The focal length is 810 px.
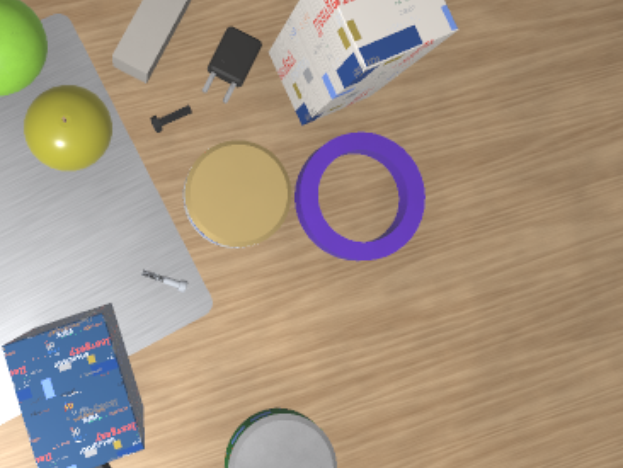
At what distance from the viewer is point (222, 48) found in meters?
0.651

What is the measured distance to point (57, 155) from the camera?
58.9 cm

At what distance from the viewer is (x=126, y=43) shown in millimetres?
622

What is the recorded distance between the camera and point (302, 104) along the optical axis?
654 millimetres

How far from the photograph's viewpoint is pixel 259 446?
62.9 centimetres

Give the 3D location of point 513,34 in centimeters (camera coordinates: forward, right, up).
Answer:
(72.7, 18.1, 17.9)

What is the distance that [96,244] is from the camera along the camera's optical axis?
25.28 inches

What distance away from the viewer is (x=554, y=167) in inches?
28.70

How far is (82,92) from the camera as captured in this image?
595 millimetres

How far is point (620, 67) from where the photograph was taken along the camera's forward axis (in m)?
0.747

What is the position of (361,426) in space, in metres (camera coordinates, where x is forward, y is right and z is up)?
(0.682, 0.040, -0.157)

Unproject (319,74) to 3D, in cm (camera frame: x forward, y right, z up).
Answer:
(57.8, 0.6, 11.5)
